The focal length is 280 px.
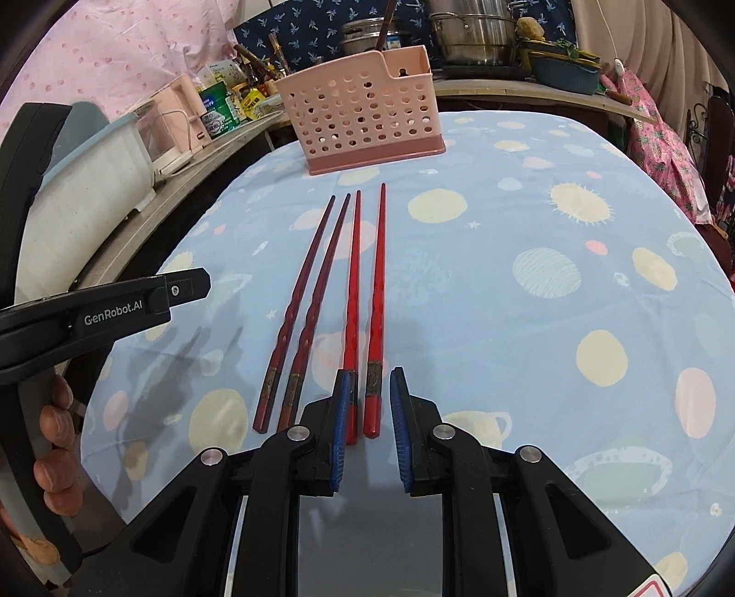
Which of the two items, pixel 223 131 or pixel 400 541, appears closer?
pixel 400 541

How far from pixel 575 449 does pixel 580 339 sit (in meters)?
0.063

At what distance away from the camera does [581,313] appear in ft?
0.445

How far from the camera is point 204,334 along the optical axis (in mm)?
208

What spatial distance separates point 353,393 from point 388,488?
0.172ft

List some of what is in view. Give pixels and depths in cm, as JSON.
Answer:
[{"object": "table", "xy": [574, 285], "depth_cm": 14.9}]

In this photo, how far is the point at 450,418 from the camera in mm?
125

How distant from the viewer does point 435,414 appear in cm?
8.9

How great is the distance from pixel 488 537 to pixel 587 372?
0.118 m

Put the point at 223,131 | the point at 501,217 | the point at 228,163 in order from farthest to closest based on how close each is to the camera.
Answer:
1. the point at 223,131
2. the point at 228,163
3. the point at 501,217

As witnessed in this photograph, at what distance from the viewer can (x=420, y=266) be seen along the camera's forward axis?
0.193 m

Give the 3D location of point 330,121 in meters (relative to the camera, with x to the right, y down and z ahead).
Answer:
(-0.047, -0.229, 0.291)

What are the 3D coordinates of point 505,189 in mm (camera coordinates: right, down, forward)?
(127, -111, 229)

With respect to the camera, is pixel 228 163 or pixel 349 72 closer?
pixel 349 72

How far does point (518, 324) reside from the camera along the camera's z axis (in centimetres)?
14.6

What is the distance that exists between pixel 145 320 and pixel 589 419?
0.203 metres

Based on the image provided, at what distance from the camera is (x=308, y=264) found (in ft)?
0.730

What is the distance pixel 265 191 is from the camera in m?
0.362
